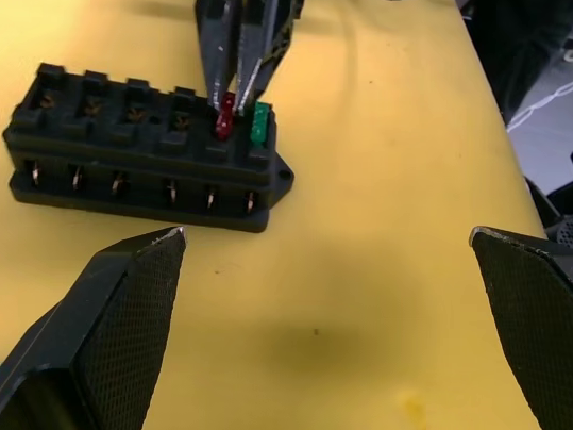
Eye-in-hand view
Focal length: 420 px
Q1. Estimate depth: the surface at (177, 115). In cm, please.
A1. Maybe 16 centimeters.

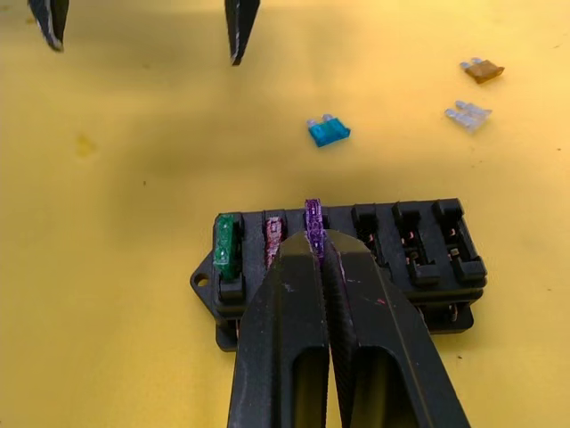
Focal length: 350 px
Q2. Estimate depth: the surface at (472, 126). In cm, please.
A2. Maybe 18 centimeters.

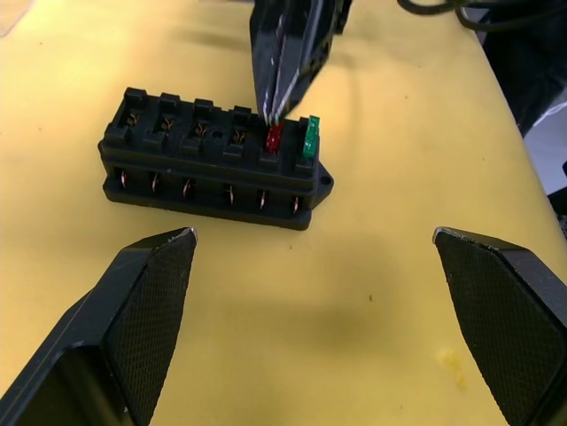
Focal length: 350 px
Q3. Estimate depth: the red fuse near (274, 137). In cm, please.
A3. Maybe 14 centimeters.

